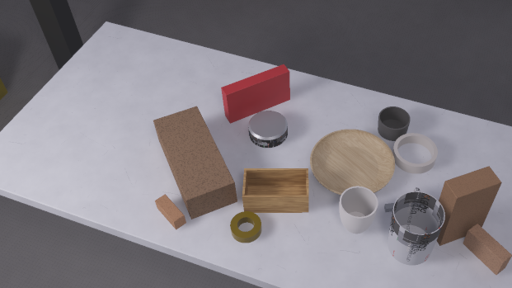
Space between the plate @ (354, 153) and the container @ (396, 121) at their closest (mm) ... 22
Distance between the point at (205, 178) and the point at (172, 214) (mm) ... 92
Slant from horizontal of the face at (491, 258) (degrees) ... 89
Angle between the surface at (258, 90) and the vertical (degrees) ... 0
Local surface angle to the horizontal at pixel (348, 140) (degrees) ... 26
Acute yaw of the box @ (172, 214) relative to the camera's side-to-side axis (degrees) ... 51
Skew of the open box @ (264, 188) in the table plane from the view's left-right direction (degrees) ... 3
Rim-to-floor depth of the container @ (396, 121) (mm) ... 37
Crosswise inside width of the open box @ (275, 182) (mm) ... 60
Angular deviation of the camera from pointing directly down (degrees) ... 40
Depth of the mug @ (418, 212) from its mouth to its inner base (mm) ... 104
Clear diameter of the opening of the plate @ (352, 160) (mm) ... 169
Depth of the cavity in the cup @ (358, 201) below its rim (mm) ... 68
